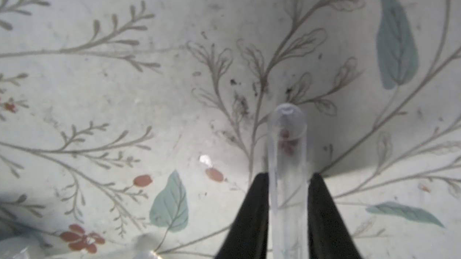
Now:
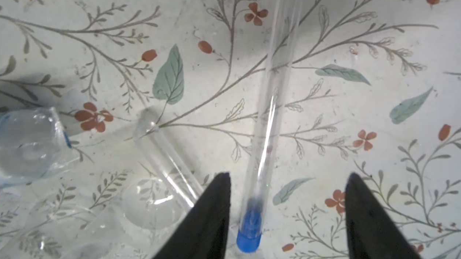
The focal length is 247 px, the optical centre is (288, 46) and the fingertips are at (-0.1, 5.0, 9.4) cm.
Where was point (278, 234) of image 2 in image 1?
out of view
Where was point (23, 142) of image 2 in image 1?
out of view
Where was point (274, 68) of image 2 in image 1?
[306, 203]
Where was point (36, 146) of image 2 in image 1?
out of view
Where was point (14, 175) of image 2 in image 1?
out of view
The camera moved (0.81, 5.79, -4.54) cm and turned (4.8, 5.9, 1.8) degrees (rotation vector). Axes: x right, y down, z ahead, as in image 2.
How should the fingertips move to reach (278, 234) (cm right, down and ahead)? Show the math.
Same point in image 1: out of view, so can't triangulate
Estimated depth ≈ 17.3 cm
Right of the camera ≈ -0.7 cm
Down from the camera ≈ 12.4 cm
From the fingertips = (right, down, depth) − fingertips = (-0.7, 12.4, 17.3) − (-0.1, 5.0, 9.4) = (-0.6, 7.4, 7.9) cm
Between the fingers? no
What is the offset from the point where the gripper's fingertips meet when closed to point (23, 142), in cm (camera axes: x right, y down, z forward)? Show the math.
Same point in image 1: out of view, so can't triangulate
Estimated depth ≈ 11.9 cm
Right of the camera ≈ -12.8 cm
Down from the camera ≈ 4.4 cm
From the fingertips = (right, down, depth) − fingertips = (-12.8, 4.4, 11.9) − (-0.1, 5.0, 9.4) = (-12.7, -0.6, 2.5) cm
Between the fingers? no
